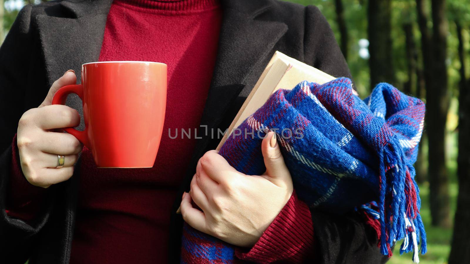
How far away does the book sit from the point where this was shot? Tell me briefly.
Close to 71.7 cm.

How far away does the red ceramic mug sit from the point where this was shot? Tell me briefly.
Close to 68.3 cm.

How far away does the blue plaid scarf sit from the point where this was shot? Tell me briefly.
Close to 67.1 cm.

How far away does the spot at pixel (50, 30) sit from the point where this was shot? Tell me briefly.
Close to 85.4 cm.

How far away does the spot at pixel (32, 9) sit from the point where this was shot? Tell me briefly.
Close to 88.6 cm.

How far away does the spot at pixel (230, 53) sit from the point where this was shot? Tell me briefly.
Close to 84.7 cm.

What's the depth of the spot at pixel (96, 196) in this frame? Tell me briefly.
Approximately 81.2 cm.

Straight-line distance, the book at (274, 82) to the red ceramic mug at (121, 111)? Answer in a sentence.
It's about 16.1 cm.

